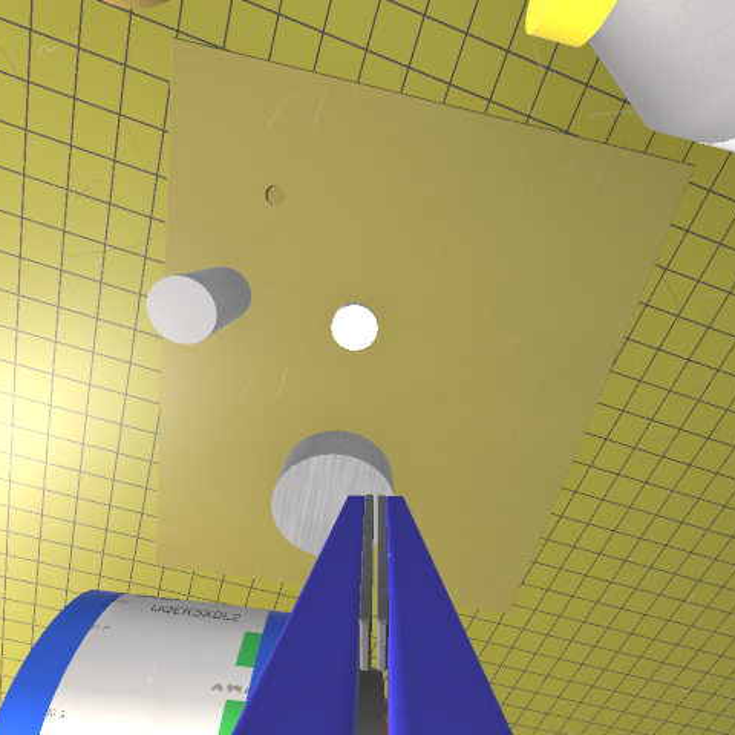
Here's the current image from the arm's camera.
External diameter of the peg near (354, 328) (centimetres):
1.5
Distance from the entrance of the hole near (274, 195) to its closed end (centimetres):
0.3
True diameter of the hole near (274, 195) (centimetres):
0.6
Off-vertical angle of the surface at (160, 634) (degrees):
0
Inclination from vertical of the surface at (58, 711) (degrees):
43
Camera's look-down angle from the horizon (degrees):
71
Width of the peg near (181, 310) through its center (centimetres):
1.8
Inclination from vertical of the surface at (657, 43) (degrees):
25
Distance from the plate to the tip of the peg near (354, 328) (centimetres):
0.7
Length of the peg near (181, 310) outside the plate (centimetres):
3.2
